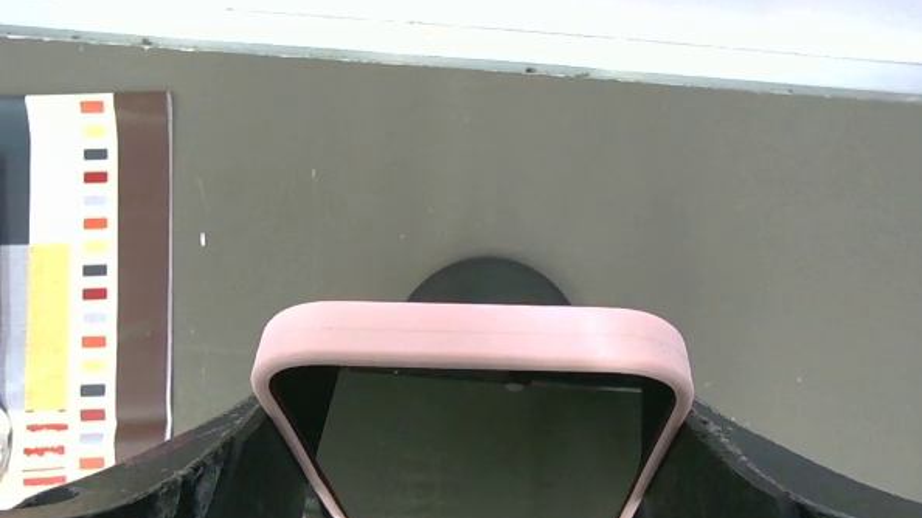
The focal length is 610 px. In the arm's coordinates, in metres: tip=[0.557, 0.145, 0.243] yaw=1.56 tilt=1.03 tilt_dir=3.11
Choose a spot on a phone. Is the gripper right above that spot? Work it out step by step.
Phone: pixel (474, 442)
Where the gripper would land: (481, 380)
Error right in the picture ≈ -0.002 m
Error up in the picture ≈ -0.012 m
Picture right, in the arm's axes = (cos(yaw), sin(yaw)) = (cos(1.56), sin(1.56)) = (0.011, 1.000)
Picture up, in the arm's axes = (-sin(yaw), cos(yaw)) = (-1.000, 0.011)
Move = error right * picture right + error up * picture up = -0.002 * (0.011, 1.000) + (-0.012) * (-1.000, 0.011) = (0.012, -0.002) m
Goal = tip + move = (0.557, 0.145) + (0.012, -0.002) = (0.569, 0.143) m
Length of the move = sqrt(0.012^2 + (-0.002)^2) = 0.012 m
Lined up (within 0.02 m)? 0.012 < 0.02, so yes
